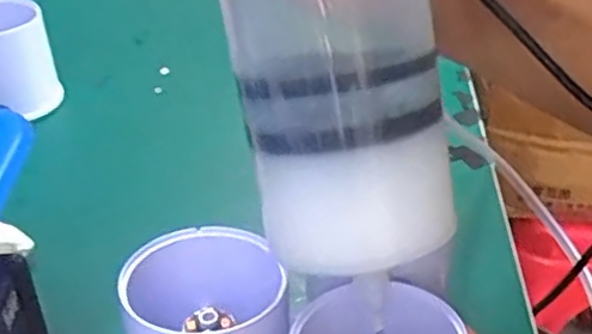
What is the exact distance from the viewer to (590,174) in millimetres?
721

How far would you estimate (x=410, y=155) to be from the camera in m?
0.19

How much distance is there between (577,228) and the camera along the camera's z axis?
30.30 inches

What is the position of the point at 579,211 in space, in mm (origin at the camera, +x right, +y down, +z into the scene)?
(287, 45, 744)

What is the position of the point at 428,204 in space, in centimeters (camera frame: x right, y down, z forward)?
(3.5, 1.0, 19.5)

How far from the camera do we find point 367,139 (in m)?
0.18

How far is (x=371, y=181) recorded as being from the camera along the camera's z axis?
0.613 ft

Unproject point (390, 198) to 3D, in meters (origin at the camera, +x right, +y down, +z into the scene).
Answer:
(0.024, 0.008, 0.190)

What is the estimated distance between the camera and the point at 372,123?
183 mm

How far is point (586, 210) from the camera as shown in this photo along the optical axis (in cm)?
74.4

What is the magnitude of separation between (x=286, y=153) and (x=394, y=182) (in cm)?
2.8

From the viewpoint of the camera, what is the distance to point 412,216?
193mm

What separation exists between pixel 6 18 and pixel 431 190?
1.079 feet

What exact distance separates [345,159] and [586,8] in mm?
125

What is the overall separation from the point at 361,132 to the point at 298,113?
0.02 meters

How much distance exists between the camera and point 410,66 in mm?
184
